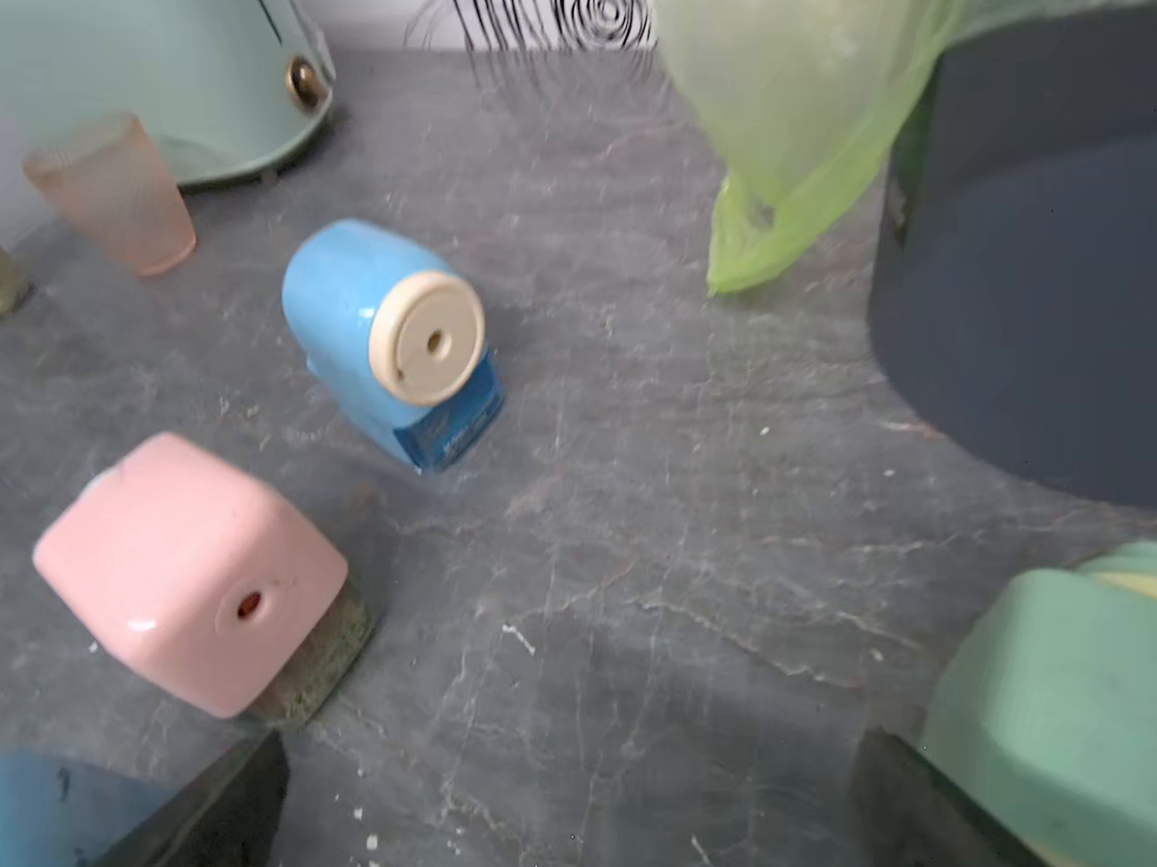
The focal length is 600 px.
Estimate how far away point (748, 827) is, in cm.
16.5
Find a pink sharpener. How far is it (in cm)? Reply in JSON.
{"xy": [185, 566], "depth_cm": 15.8}
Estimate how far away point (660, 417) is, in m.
0.258
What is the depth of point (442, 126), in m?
0.484
